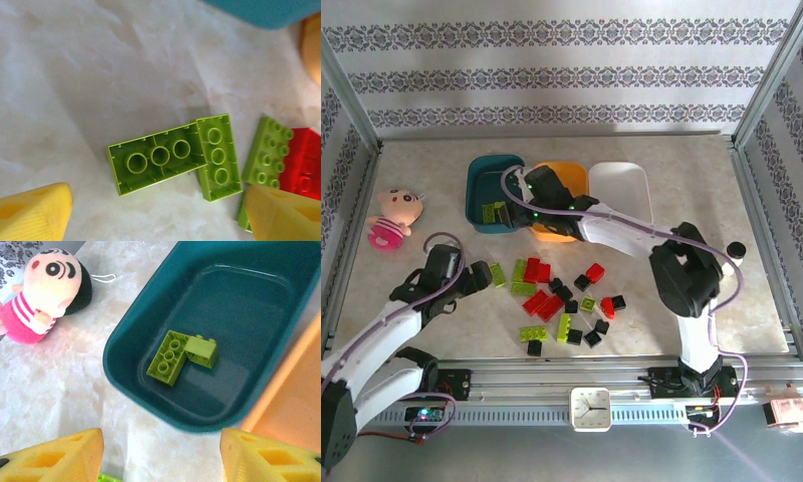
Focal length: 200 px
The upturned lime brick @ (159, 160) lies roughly 4.1 cm from the fingertips.
